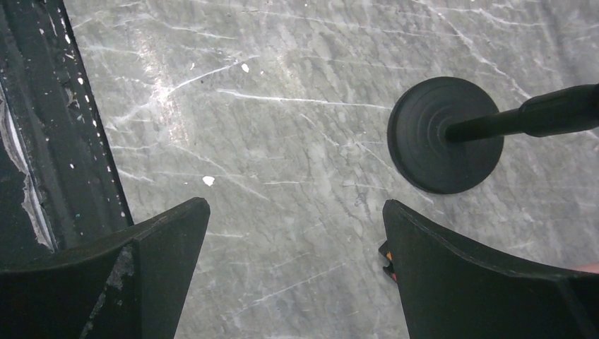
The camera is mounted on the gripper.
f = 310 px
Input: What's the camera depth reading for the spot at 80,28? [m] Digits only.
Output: 0.265
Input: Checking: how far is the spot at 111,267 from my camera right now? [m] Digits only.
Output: 0.079
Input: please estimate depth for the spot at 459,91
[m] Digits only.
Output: 0.282
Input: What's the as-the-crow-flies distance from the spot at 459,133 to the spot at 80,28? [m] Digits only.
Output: 0.339
